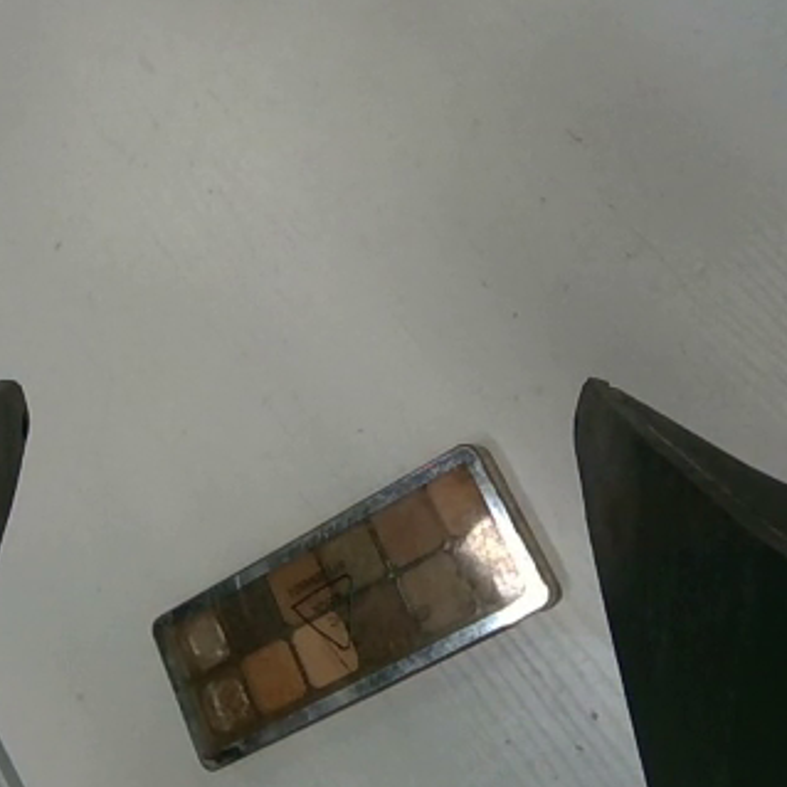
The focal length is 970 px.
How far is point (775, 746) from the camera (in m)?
0.08
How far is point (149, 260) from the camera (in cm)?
36.1
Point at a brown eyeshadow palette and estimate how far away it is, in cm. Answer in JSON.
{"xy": [428, 568], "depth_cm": 29.1}
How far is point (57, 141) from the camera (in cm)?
38.9
